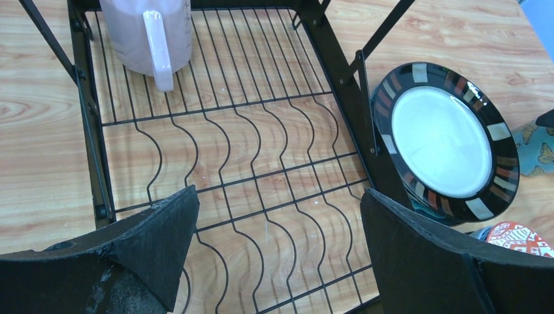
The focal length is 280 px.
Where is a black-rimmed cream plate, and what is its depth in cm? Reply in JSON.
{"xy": [443, 129], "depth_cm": 38.8}
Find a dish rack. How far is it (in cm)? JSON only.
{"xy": [259, 134], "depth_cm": 35.0}
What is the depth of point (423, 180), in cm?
34.0
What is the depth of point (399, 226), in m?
0.102
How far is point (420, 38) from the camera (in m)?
0.519
